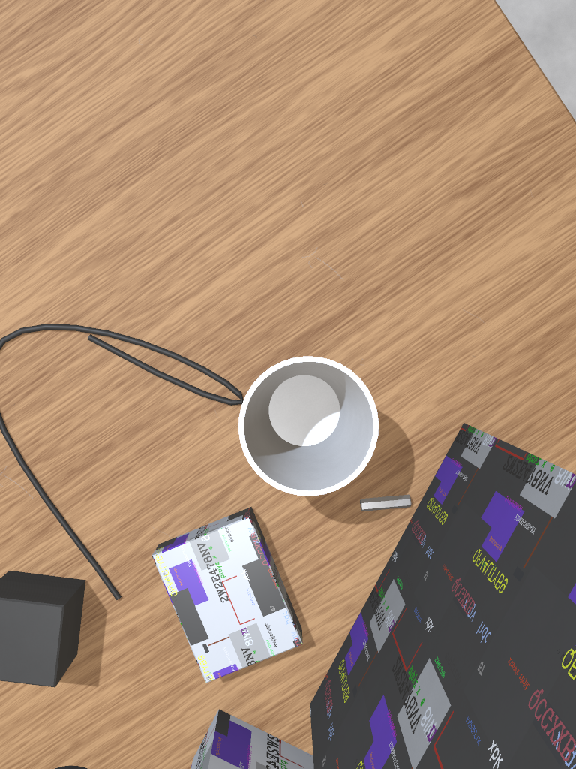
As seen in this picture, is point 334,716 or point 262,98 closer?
point 334,716

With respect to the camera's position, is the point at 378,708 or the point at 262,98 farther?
the point at 262,98

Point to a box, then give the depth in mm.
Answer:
(228, 595), 490 mm

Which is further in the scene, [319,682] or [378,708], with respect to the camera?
[319,682]

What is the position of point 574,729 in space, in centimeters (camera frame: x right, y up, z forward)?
(8.6, -10.4, 23.0)

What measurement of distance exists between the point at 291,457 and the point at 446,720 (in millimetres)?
198

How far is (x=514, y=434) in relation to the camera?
1.687ft

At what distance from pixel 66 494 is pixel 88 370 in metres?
0.09

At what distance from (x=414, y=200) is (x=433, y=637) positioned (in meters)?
0.28

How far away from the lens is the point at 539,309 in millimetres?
509

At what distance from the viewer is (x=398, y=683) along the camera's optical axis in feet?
1.26

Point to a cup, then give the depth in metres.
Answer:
[308,426], 0.509 metres

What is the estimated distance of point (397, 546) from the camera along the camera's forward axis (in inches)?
20.29

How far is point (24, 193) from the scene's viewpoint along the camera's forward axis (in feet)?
1.65

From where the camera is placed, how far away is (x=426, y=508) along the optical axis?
0.49 metres

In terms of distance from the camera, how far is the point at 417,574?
1.457 feet

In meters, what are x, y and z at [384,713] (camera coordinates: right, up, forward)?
(0.049, -0.165, 0.384)

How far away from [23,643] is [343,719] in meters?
0.20

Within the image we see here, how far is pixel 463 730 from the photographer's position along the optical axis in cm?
29.5
